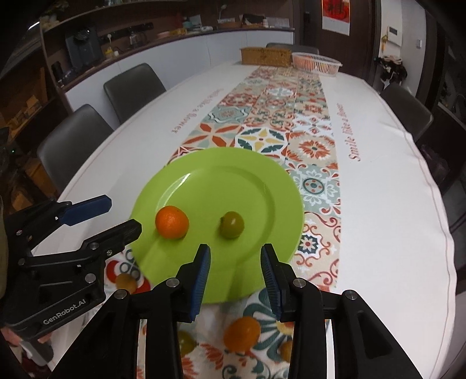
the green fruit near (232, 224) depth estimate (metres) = 0.187
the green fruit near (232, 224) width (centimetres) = 2.5
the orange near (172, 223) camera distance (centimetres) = 18.8
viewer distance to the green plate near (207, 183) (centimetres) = 25.3
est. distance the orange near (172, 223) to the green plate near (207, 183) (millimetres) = 87
